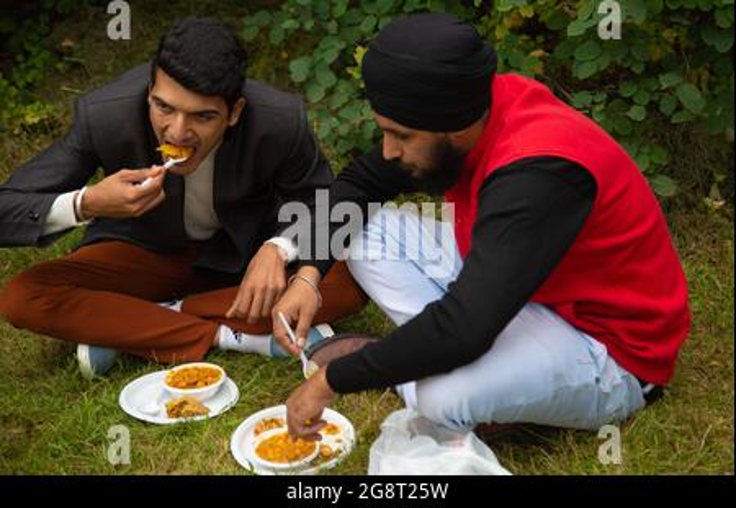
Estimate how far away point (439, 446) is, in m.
2.213
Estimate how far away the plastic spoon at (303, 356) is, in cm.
254.7
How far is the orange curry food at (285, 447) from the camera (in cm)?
237.9
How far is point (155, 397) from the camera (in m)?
2.766
